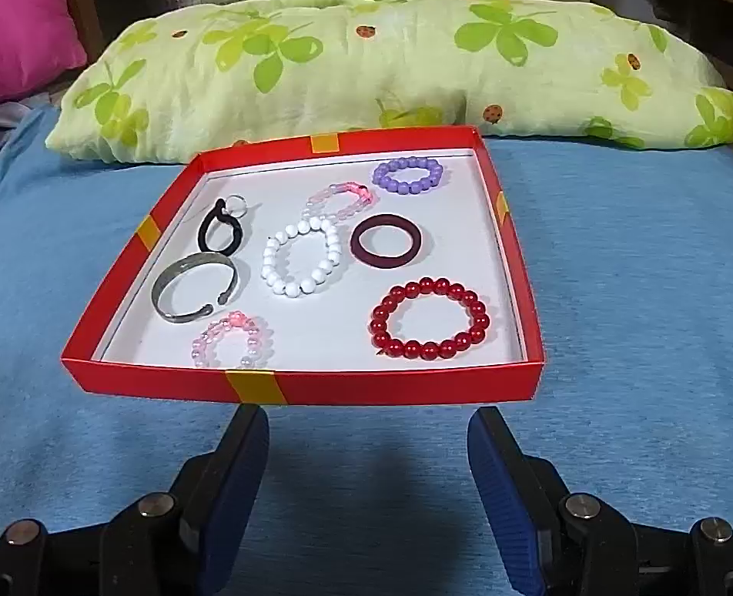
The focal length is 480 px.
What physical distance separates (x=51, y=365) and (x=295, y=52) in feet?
1.16

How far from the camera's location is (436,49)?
1.298ft

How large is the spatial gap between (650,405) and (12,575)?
0.859 ft

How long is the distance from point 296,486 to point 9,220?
531mm

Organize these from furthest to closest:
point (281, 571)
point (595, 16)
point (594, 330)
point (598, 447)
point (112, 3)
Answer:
point (112, 3) → point (595, 16) → point (594, 330) → point (598, 447) → point (281, 571)

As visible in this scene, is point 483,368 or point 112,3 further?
point 112,3

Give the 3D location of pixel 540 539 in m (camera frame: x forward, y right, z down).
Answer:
(0.071, 0.030, 0.042)

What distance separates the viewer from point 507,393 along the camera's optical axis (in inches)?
8.71

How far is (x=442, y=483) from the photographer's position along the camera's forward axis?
20.0 cm

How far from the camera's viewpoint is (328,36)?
16.20 inches

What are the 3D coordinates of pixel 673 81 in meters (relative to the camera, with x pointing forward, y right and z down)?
(0.398, 0.336, -0.235)

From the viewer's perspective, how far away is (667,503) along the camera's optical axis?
0.17 metres

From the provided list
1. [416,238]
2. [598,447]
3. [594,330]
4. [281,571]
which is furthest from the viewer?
[416,238]

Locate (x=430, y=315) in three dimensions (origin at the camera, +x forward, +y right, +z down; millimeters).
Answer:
(272, 37, 10)

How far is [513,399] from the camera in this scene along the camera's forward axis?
225 millimetres

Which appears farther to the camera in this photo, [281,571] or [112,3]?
[112,3]

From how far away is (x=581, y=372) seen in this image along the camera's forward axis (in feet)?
0.77

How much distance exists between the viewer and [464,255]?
30.7cm

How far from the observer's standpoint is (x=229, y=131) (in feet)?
1.48

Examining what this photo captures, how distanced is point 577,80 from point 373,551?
42.8 centimetres

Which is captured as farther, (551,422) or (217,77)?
(217,77)

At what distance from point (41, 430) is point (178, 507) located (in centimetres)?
23.8

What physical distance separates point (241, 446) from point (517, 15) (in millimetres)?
477
